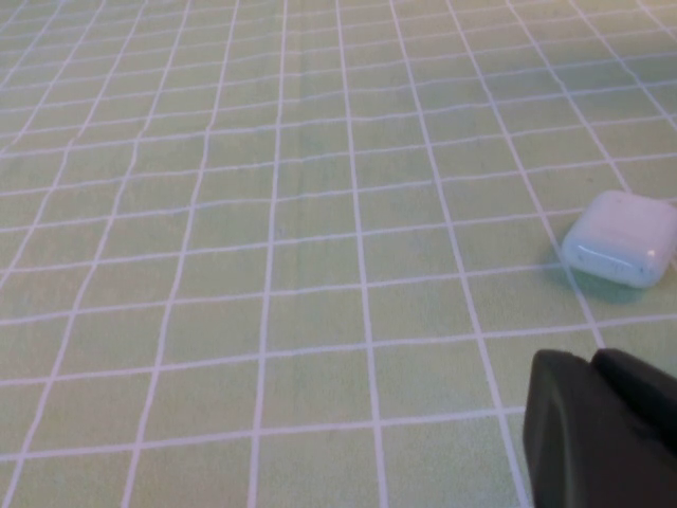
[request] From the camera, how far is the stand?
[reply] There isn't a stand in this view.
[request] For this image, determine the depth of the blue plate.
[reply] No blue plate in view, so I can't say.
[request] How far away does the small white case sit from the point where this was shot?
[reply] 11.3 inches
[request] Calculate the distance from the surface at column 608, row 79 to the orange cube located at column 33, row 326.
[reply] I'd need a view that shows the orange cube, and this one doesn't.
